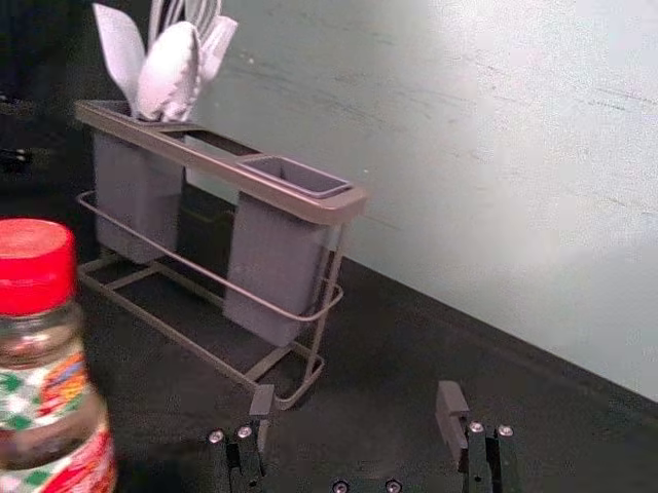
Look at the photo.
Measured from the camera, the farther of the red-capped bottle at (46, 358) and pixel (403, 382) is pixel (403, 382).
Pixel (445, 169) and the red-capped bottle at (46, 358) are 70.8cm apart.
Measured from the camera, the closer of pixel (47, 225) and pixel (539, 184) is pixel (47, 225).
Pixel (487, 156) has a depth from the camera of 71.1cm.
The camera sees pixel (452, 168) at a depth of 74.6cm.
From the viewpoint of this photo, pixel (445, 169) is 75.2cm away.
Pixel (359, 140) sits 81.4cm from the camera.
